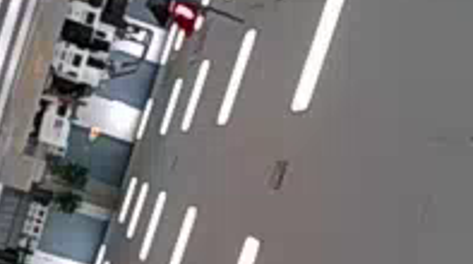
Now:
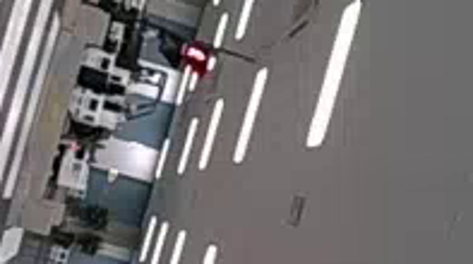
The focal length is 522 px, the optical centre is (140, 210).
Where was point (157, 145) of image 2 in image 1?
[140, 104]
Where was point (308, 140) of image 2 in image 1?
[294, 104]
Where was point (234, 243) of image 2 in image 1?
[214, 206]
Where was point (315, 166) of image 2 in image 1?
[300, 131]
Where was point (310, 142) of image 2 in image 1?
[296, 106]
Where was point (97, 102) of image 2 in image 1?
[80, 57]
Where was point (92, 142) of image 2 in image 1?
[74, 99]
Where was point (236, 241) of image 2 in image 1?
[217, 203]
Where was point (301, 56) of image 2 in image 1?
[290, 18]
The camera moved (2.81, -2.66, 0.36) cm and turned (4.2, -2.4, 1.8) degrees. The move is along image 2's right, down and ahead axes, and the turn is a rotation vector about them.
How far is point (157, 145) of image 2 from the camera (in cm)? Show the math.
In image 1: (140, 104)
Lens distortion: small
Without the rotation = (140, 104) rotated by (-4.2, 2.4, -1.8) degrees = (159, 143)
Shift in x = 159 − 157 = 2 px, too small to triangulate
Depth ≈ 828.2 cm
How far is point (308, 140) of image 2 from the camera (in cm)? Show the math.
In image 1: (294, 104)
Lens distortion: small
Without the rotation = (294, 104) rotated by (-4.2, 2.4, -1.8) degrees = (313, 137)
Shift in x = 313 − 308 = 5 px, too small to triangulate
Depth ≈ 416.2 cm
